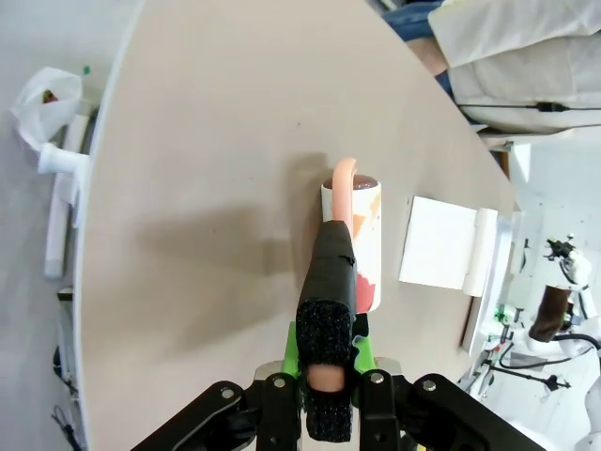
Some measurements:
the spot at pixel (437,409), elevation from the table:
15cm
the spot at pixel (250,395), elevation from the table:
10cm
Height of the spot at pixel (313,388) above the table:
11cm
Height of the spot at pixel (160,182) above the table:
0cm
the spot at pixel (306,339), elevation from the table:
10cm
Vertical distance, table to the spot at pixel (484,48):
4cm
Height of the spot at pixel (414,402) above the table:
14cm
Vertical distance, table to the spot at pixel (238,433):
10cm
